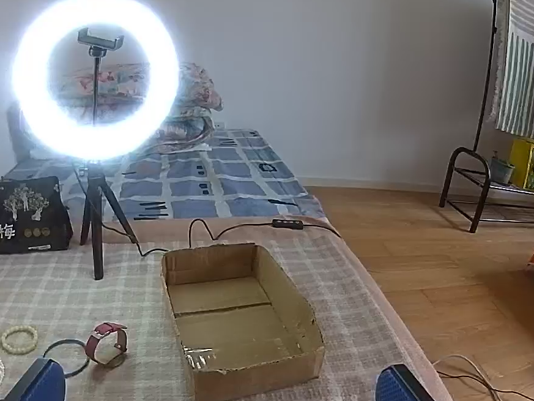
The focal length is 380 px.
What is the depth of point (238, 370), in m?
0.392
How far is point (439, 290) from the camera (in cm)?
119.7
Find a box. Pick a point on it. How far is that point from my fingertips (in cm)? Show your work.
Where the fingertips would meet: at (220, 356), depth: about 12.9 cm
Box: at (249, 335), depth: about 52.4 cm
Ahead = object depth - fingertip depth = 52.4 - 12.9 = 39.5 cm
Right of the fingertips: about 4.5 cm
Down from the fingertips: about 8.2 cm
Straight-line distance = sqrt(ahead^2 + right^2 + down^2) = sqrt(39.5^2 + 4.5^2 + 8.2^2) = 40.6 cm
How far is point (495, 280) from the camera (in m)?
1.251
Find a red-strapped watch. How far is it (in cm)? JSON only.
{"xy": [107, 327], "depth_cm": 45.9}
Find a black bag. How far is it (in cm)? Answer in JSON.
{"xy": [8, 217], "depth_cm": 66.8}
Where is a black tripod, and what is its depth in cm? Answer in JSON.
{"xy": [96, 189], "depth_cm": 63.8}
